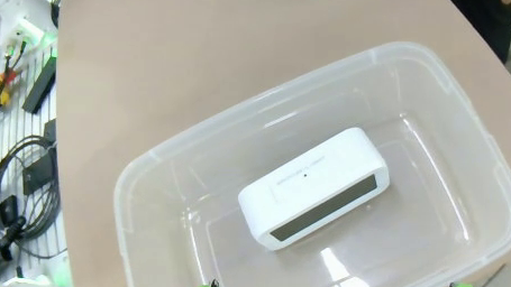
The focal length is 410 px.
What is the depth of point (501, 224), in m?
0.31
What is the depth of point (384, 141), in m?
0.43
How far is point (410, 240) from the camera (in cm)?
38.9
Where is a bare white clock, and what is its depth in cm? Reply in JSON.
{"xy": [311, 187], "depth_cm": 35.2}
